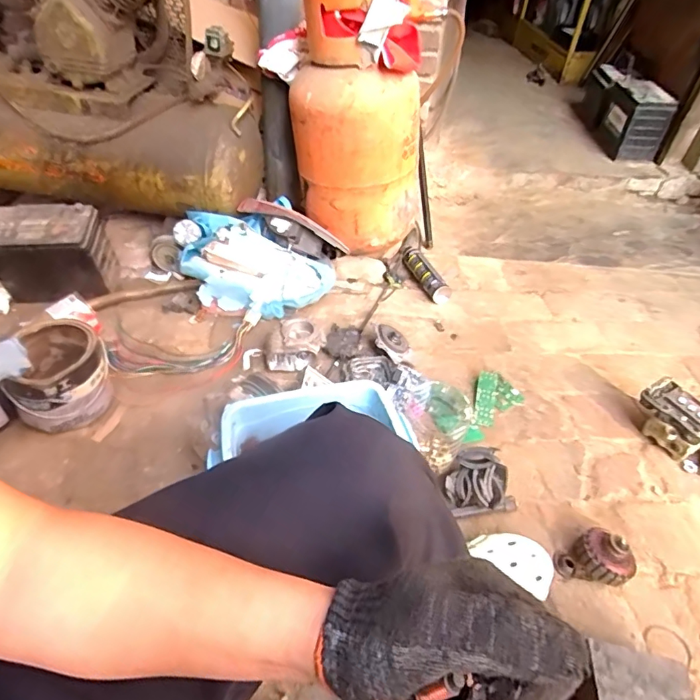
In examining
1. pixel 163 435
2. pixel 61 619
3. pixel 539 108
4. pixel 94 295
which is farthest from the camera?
pixel 539 108

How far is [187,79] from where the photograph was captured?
1.26 m

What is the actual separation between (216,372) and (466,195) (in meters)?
1.09

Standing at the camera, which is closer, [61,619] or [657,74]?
[61,619]

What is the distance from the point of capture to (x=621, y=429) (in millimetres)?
954

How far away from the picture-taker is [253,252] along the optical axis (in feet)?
3.69

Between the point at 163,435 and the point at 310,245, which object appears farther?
the point at 310,245

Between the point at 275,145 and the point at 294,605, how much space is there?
135.0cm

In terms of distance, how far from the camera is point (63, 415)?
2.753ft

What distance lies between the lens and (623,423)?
96.8 cm

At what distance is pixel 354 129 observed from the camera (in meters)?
1.06

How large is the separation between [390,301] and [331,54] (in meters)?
0.58

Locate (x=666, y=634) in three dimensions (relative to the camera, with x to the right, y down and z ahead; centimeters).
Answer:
(43.9, 39.4, 71.5)

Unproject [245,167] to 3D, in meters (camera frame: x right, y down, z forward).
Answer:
(-0.262, -0.455, 1.151)

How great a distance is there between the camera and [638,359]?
109.8cm

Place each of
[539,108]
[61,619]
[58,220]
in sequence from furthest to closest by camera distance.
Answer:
[539,108] → [58,220] → [61,619]

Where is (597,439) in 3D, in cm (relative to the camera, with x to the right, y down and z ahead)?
(46.4, 16.4, 93.6)

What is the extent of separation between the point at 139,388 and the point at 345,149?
0.71 meters

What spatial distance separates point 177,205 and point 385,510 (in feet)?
3.52

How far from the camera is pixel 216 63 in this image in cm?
110.0

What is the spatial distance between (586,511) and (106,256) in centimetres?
115.3

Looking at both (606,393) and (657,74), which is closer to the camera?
(606,393)

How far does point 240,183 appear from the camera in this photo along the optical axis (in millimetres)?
1150
